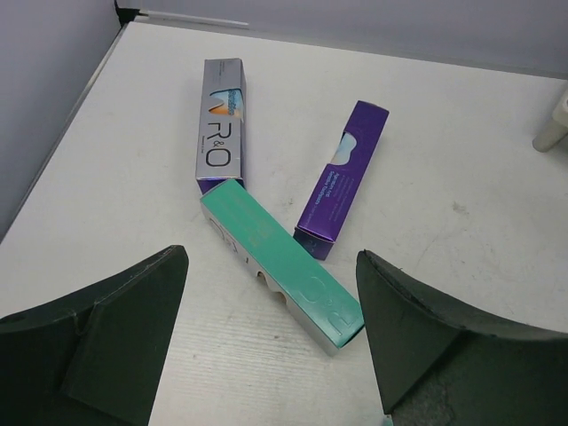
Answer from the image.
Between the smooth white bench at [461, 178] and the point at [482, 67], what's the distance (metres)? Roughly 0.237 metres
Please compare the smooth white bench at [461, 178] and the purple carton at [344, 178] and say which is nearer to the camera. The purple carton
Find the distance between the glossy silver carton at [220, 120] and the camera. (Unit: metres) Roughly 0.391 metres
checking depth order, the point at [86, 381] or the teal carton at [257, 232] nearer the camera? The point at [86, 381]
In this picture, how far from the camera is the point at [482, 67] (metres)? Roughly 0.534 metres
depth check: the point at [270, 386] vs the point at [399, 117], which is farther The point at [399, 117]
